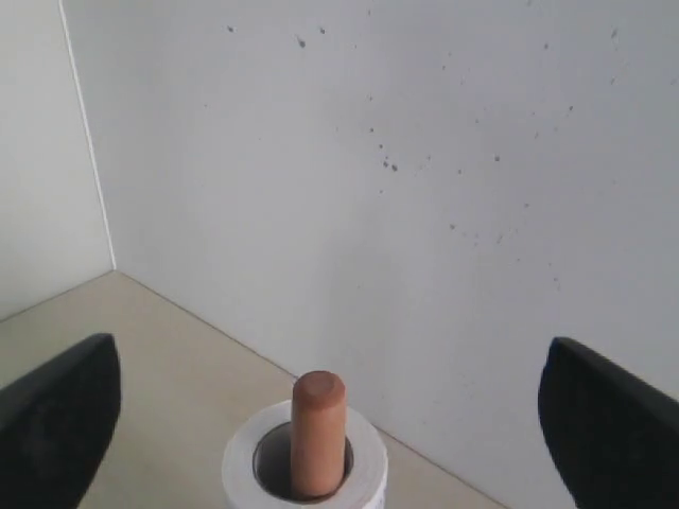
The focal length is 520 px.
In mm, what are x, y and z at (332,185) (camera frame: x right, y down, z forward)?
(-5, -47, 510)

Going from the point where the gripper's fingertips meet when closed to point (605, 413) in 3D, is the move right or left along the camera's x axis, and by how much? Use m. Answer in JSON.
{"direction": "right", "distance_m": 0.050}

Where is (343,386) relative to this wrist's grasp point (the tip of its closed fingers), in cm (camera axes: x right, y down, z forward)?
(0.3, 3.4, 10.4)

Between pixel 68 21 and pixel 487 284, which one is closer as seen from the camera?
pixel 487 284

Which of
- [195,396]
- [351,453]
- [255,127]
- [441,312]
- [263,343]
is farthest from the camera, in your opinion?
[263,343]

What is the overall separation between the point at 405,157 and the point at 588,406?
0.356 meters

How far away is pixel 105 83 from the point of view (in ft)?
2.283

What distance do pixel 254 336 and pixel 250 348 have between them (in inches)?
1.16

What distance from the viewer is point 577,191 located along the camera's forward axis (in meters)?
0.367

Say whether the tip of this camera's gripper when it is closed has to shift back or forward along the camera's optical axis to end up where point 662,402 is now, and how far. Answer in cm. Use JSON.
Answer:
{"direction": "back", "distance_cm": 3.0}

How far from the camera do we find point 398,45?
16.14 inches

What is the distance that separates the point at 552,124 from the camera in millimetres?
361

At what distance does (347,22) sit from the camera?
0.431 metres

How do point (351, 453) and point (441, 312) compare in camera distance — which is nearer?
point (351, 453)

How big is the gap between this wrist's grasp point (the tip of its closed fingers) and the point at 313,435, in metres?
0.114

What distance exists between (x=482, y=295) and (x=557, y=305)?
0.062m

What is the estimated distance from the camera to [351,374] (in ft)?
1.988

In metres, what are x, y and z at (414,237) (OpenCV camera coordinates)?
(0.069, 0.004, 0.472)

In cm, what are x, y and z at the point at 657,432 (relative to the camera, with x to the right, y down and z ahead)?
(5.1, 3.2, 8.3)

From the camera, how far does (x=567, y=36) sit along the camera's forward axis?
33.4 cm

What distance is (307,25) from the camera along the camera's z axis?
18.01 inches

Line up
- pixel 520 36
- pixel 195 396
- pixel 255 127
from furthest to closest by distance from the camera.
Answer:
pixel 195 396 > pixel 255 127 > pixel 520 36

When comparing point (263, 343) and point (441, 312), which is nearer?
point (441, 312)

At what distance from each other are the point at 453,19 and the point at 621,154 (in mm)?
147

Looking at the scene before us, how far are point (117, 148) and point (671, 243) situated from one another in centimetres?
67.5

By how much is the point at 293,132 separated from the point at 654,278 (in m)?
0.330

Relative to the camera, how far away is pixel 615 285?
0.376 meters
